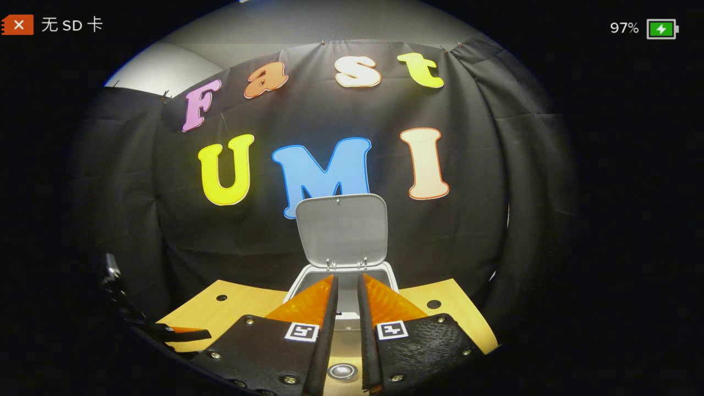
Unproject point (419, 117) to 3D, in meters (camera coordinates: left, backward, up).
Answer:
(-0.268, -0.577, 0.376)

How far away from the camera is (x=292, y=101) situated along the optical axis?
0.539 meters

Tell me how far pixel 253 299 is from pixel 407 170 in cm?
84.7

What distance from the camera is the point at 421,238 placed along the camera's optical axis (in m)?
0.642

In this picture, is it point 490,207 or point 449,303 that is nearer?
point 449,303

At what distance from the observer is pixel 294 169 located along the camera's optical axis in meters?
0.573

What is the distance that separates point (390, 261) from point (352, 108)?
2.218 ft

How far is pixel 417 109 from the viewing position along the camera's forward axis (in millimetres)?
573

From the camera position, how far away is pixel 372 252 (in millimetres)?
386

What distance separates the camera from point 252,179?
574mm

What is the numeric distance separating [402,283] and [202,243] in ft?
3.111

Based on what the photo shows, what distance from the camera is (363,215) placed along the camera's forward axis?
359mm

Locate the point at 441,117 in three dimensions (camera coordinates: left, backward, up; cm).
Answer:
(-37.5, -57.7, 39.3)

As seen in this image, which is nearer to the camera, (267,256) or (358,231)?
(358,231)

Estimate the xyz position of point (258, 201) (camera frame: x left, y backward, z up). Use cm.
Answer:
(34.2, -59.3, 0.6)

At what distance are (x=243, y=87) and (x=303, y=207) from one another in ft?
2.322

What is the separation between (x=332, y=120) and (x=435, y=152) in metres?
0.404

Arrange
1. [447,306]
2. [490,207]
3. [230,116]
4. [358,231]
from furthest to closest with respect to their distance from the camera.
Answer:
[490,207] → [230,116] → [447,306] → [358,231]

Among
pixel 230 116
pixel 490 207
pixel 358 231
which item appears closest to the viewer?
pixel 358 231

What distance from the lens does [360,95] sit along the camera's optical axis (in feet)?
1.820

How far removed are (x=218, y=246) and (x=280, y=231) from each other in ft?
1.143

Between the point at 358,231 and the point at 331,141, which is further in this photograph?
the point at 331,141

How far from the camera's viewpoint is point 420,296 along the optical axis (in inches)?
22.35
